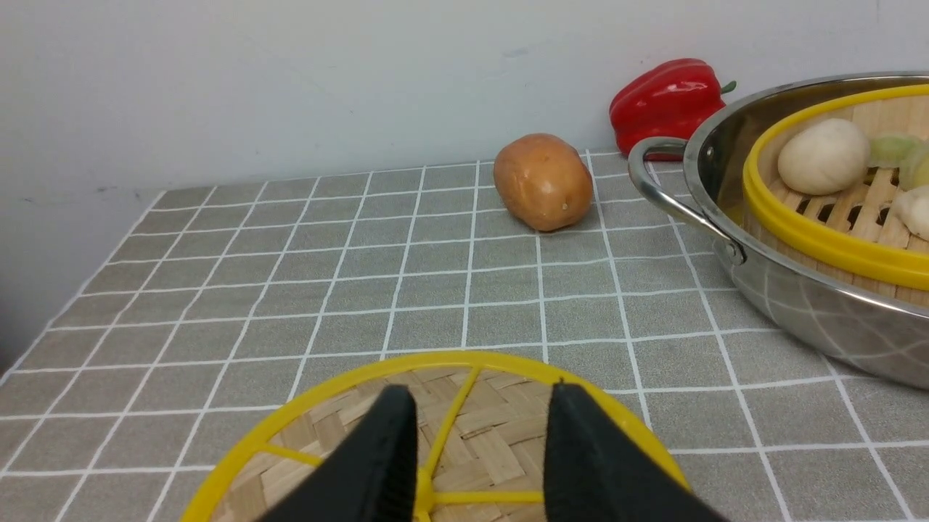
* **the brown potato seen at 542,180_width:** 60 millimetres
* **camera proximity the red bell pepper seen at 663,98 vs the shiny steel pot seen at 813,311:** the shiny steel pot
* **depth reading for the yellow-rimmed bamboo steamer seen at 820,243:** 300 millimetres
